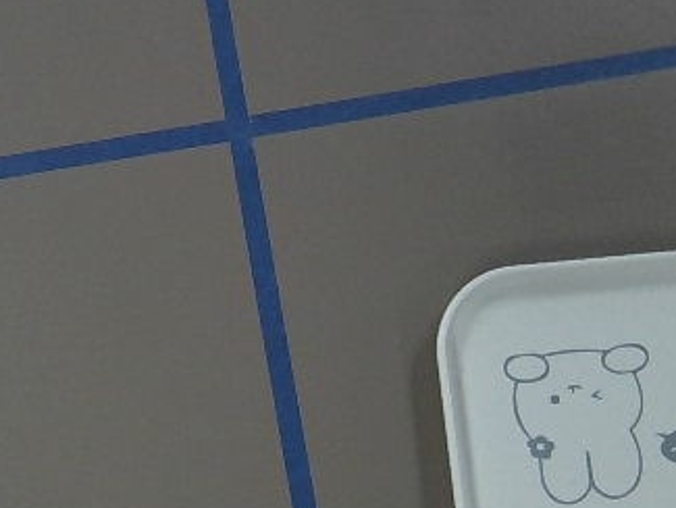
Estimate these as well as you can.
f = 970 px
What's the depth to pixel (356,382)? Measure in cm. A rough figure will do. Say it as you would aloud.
Forty-one centimetres.
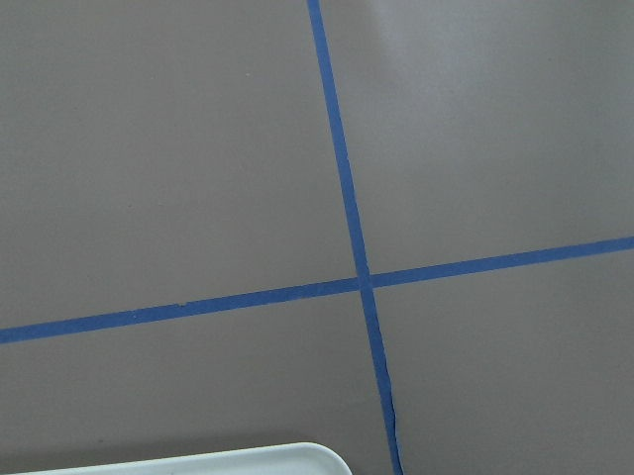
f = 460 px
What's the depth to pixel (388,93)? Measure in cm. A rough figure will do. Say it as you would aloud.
Thirty-nine centimetres.
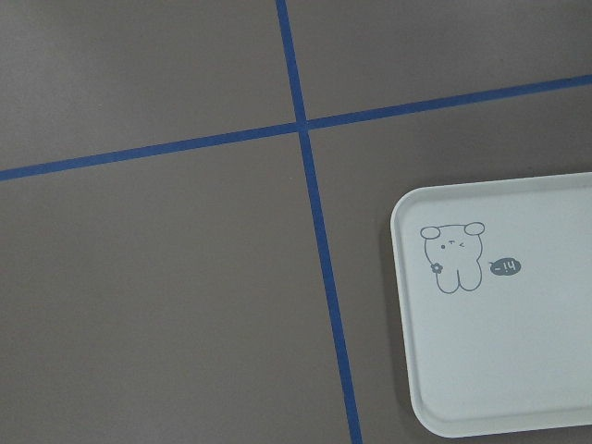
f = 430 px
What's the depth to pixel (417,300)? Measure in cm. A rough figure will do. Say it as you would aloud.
Forty centimetres.
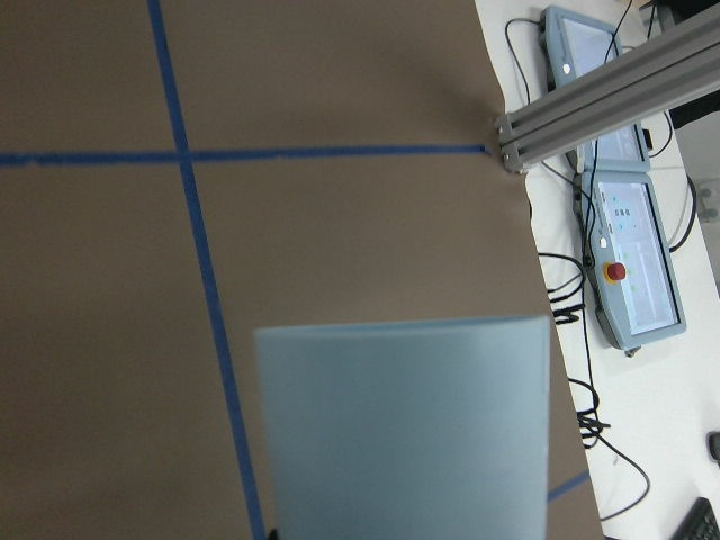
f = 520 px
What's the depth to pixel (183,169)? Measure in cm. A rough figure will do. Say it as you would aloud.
Forty-one centimetres.
